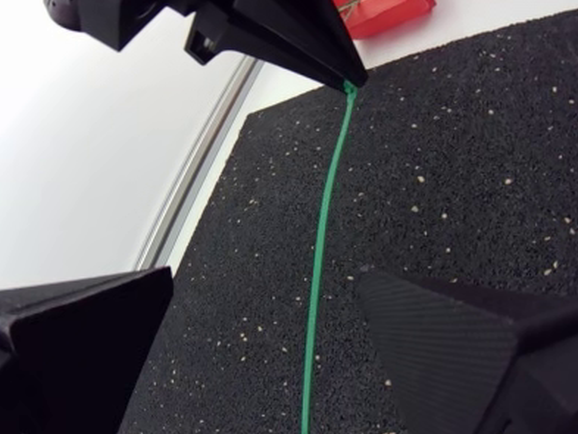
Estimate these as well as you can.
Prompt: Depth estimate for the spot at x=343, y=27, please. Tell me briefly.
Response: It's about 150 millimeters away.

Prompt: Please give distance of the spot at x=497, y=18 from the spot at x=419, y=172. Tell me briefly.
Response: That's roughly 212 millimeters.

Prompt: Looking at this photo, what's the depth of the spot at x=208, y=96? Tell me briefly.
Response: The spot at x=208, y=96 sits about 635 millimeters away.

Prompt: Depth-wise, which is further back, the spot at x=497, y=18 or the spot at x=94, y=306? Tell me briefly.
Response: The spot at x=497, y=18 is farther.

Prompt: Does the spot at x=419, y=172 appear closer to the camera than the spot at x=359, y=409 in this picture? True or false?
Response: false

Prompt: Distance of the spot at x=461, y=71 from the lens? Tell me briefly.
Response: I'd say 258 millimeters.

Prompt: In the actual world, the spot at x=359, y=409 is how far from the spot at x=461, y=71? Tell me briefly.
Response: It's about 289 millimeters.

